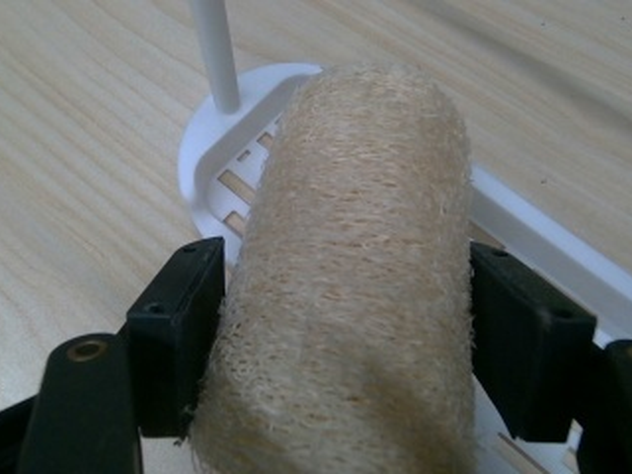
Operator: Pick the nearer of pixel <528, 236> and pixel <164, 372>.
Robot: pixel <164, 372>
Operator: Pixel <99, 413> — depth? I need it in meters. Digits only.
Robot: 0.050
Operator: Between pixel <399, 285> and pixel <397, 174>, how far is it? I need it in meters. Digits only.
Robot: 0.019
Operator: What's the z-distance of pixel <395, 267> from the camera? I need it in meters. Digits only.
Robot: 0.067
